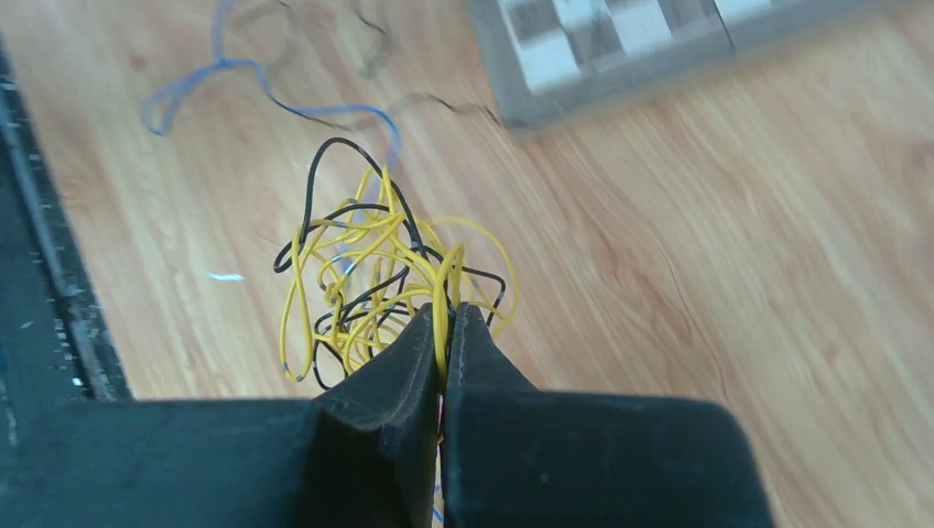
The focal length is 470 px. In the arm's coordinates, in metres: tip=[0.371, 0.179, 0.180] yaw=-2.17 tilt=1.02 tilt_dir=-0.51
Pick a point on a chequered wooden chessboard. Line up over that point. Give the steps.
Chequered wooden chessboard: at (575, 52)
Spot straight below the gripper: (493, 323)
Error right in the image ≈ 0.057 m
Error up in the image ≈ 0.171 m
Image right, in the arm's axes = (cos(yaw), sin(yaw)) = (cos(-2.17), sin(-2.17)) = (-0.564, -0.826)
Image up, in the arm's axes = (-sin(yaw), cos(yaw)) = (0.826, -0.564)
Move = error right × image right + error up × image up = 0.057 × (-0.564, -0.826) + 0.171 × (0.826, -0.564) = (0.109, -0.144) m
Goal = tip + move = (0.371, 0.179) + (0.109, -0.144) = (0.480, 0.035) m
Distance to move = √(0.109² + (-0.144)²) = 0.181 m
Lined up to begin with (within 0.02 m)? 0.181 ≥ 0.02, so no
